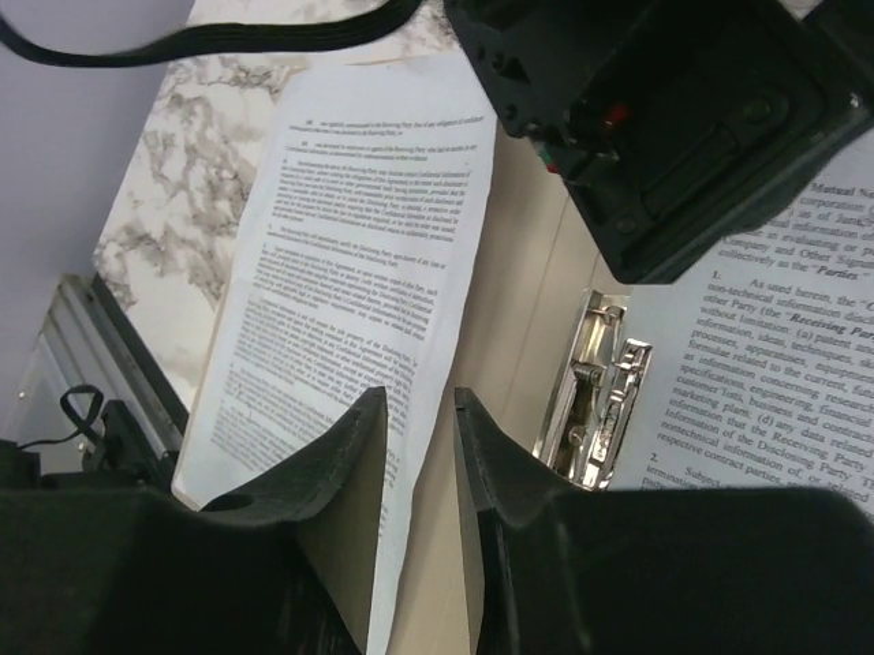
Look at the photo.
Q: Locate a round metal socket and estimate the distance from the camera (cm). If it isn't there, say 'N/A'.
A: N/A
